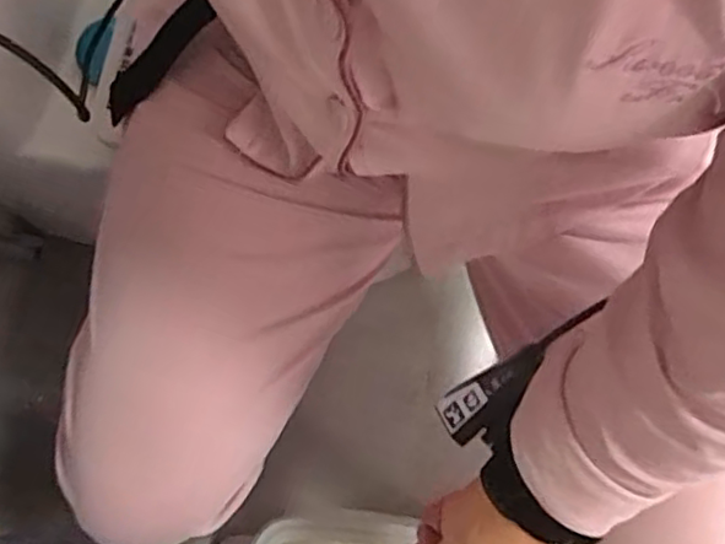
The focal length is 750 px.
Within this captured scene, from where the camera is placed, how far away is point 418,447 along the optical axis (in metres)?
0.90

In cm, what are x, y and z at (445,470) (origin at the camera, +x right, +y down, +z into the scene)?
(9.2, 23.6, 89.2)

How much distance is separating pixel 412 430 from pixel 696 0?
761 millimetres

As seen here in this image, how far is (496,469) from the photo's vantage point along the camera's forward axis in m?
0.43

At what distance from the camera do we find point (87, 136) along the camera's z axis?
591mm

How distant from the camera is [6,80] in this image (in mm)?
545

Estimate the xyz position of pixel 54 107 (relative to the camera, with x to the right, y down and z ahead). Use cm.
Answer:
(-24.5, -12.8, 57.5)

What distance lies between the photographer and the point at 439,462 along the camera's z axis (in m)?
0.90

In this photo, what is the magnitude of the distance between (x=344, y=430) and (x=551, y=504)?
1.768ft

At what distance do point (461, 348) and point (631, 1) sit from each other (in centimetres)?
78.5

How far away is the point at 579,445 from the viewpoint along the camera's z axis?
1.194 feet

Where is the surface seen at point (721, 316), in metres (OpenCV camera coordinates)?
(0.130, 0.017, 0.292)

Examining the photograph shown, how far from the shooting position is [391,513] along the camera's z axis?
2.863 ft

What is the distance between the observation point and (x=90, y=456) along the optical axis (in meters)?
0.41

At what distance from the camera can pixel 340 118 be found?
0.34 m
